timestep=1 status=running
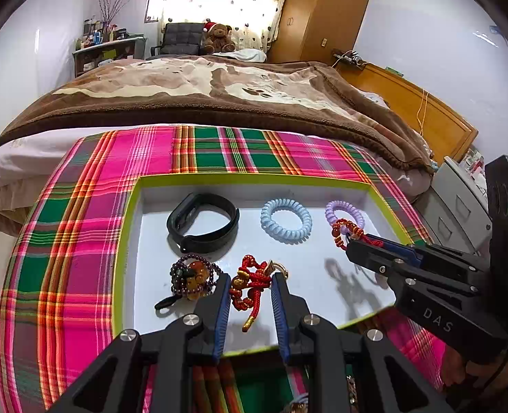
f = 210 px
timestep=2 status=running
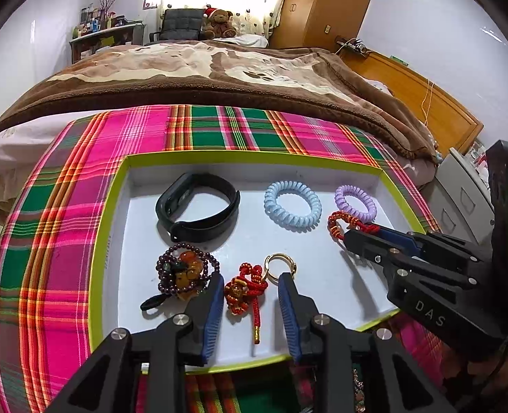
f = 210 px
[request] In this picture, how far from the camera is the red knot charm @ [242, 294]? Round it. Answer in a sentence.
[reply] From the viewpoint of this photo, the red knot charm @ [242, 294] is 4 inches away.
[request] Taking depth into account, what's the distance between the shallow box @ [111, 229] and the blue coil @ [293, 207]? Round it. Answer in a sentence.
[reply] Measured in 3D, the distance from the shallow box @ [111, 229] to the blue coil @ [293, 207] is 6 inches.
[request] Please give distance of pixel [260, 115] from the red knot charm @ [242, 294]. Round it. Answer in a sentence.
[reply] Taking depth into account, pixel [260, 115] and the red knot charm @ [242, 294] are 11 inches apart.
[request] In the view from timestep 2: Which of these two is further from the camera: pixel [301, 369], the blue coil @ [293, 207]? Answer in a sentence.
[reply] Checking pixel [301, 369] against the blue coil @ [293, 207], the farther from the camera turns out to be the blue coil @ [293, 207].
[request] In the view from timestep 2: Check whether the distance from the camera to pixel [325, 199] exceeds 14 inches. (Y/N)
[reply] N
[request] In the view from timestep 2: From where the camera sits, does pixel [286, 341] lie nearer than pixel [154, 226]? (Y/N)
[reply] Y
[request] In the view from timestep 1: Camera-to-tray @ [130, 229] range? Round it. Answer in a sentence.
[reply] Relative to the camera, the tray @ [130, 229] sits at a depth of 6 inches.
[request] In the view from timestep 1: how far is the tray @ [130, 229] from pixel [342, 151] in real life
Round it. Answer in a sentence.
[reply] The straight-line distance between pixel [342, 151] and the tray @ [130, 229] is 15 inches.
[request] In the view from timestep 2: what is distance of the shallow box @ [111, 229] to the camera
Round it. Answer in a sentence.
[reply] The distance from the camera to the shallow box @ [111, 229] comes out to 4 inches.
